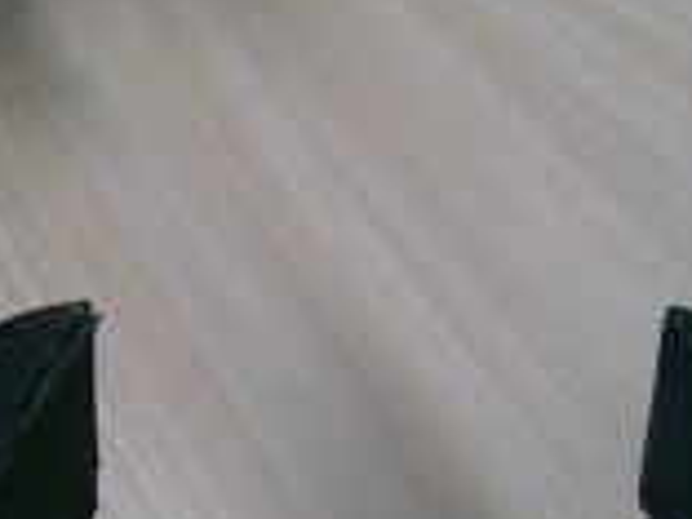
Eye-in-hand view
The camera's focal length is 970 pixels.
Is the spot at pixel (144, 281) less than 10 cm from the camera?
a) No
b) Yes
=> a
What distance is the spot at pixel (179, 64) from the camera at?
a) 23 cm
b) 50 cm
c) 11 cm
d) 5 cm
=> a
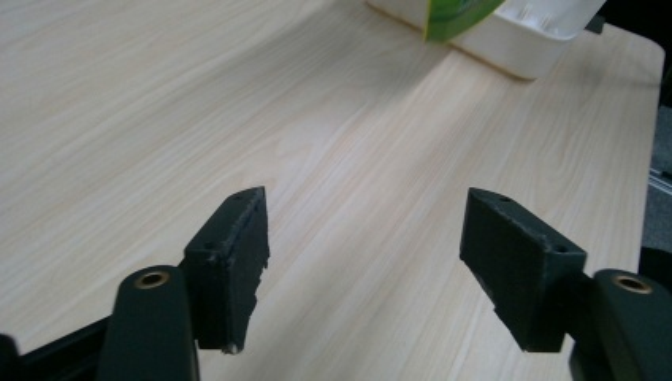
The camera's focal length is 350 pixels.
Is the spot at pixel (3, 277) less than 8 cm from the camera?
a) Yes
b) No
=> b
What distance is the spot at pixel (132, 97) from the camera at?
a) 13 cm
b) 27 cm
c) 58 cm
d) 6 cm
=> b
